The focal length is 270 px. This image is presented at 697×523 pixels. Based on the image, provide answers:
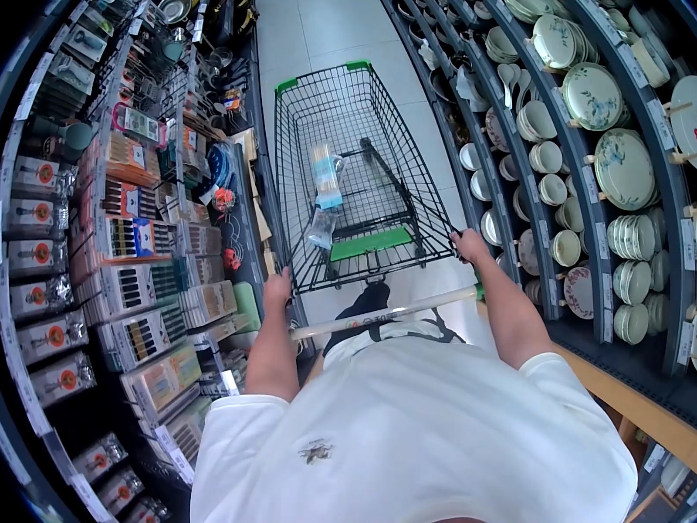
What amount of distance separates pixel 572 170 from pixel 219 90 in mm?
1926

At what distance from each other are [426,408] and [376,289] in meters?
1.050

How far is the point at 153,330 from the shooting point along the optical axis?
21.53 inches

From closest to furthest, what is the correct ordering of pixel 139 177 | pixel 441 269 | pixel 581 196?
pixel 581 196, pixel 139 177, pixel 441 269

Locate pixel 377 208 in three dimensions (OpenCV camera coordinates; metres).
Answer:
(0.119, -0.224, 1.117)

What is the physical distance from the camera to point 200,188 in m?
1.190

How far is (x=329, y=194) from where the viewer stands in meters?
1.063

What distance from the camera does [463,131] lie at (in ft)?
4.172

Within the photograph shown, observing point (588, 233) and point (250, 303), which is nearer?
point (588, 233)

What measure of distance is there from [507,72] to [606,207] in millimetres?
661

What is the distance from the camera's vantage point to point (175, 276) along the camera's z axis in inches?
29.39

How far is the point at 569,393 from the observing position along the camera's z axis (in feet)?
0.602

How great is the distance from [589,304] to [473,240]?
0.616 meters

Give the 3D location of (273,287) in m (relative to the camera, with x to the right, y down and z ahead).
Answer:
(-0.187, 0.064, 0.653)

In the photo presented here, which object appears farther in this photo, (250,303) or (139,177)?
(250,303)

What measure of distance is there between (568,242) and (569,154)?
36.2cm

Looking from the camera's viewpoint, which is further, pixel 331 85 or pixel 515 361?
pixel 331 85

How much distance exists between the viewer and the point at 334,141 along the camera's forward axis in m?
1.060

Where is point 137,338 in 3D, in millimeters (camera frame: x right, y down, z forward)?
(-515, 181, 483)

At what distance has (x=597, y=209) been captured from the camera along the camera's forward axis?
49.0 cm

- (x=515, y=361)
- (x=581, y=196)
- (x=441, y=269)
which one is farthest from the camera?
(x=441, y=269)

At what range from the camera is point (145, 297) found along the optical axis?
546 mm

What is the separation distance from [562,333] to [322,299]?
1220 millimetres
